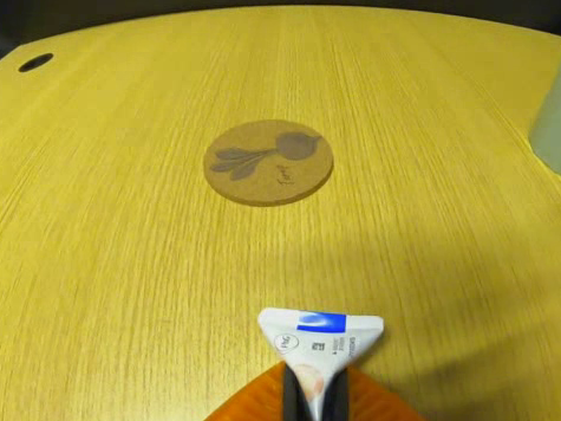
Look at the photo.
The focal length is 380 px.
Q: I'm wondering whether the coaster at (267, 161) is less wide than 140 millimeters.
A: yes
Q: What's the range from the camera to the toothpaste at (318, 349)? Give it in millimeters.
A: 138 millimeters or so.
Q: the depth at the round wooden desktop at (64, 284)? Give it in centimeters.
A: About 17.6 centimeters.
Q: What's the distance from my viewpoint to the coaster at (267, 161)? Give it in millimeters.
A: Depth: 243 millimeters.
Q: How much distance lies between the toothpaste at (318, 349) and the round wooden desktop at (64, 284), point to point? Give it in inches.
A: It comes to 5.9 inches.
